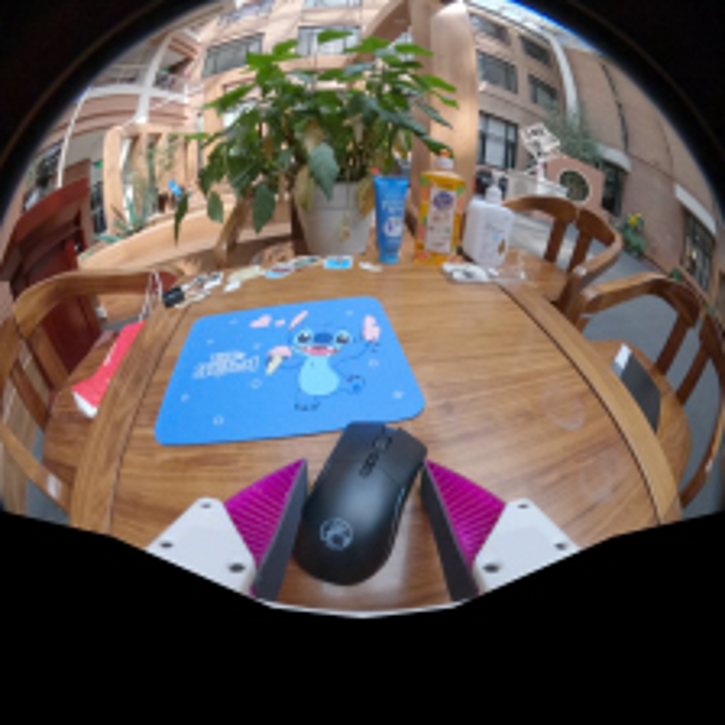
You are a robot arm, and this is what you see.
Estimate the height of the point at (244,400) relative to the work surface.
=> It's 0.0 in up.
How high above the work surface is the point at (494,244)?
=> Its height is 1.9 in.
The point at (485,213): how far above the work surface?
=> It's 4.2 in up.
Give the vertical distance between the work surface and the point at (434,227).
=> Its height is 2.7 in.
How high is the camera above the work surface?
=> The camera is at 7.6 in.
